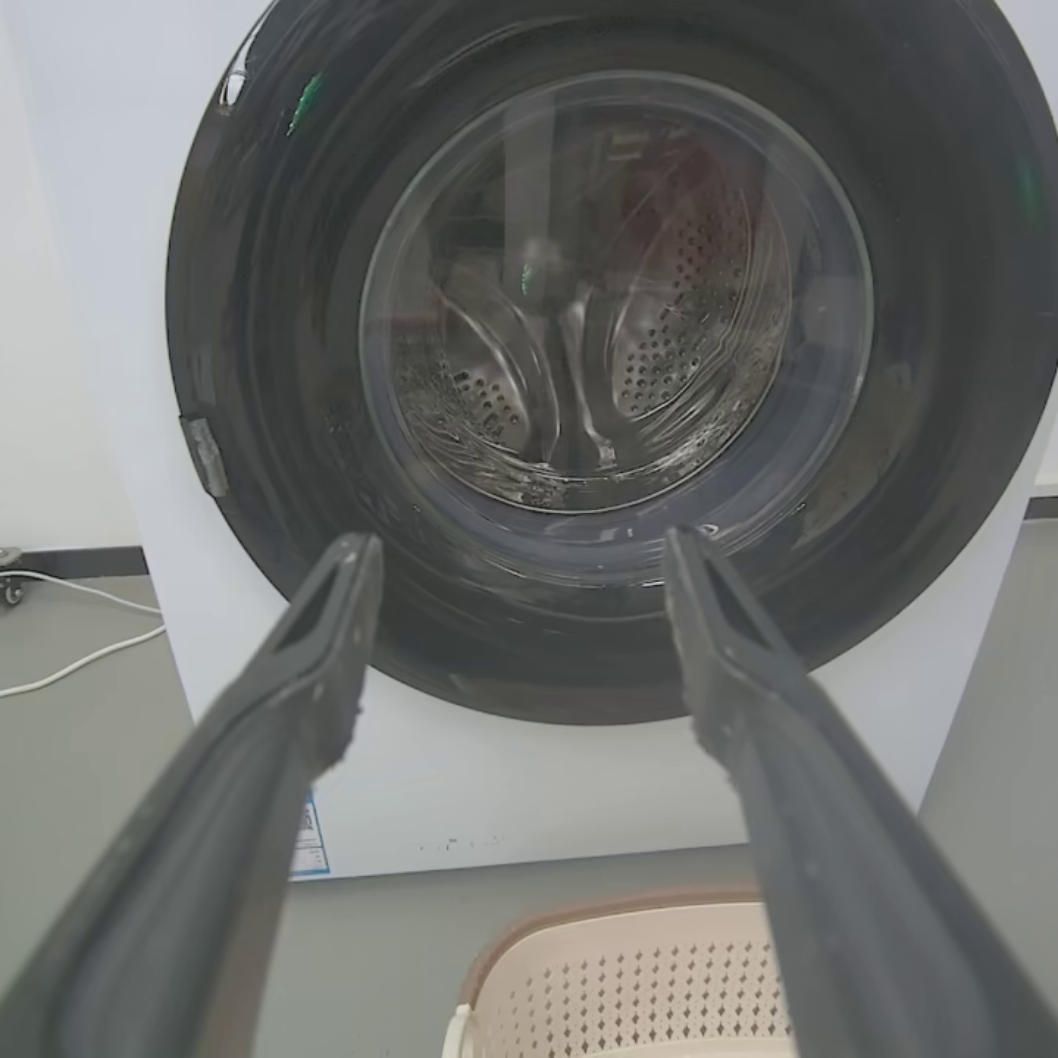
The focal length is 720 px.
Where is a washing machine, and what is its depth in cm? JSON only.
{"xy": [563, 276], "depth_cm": 45.3}
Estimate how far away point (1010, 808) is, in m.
0.715
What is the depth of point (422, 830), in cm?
60.5
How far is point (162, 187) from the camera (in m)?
0.370
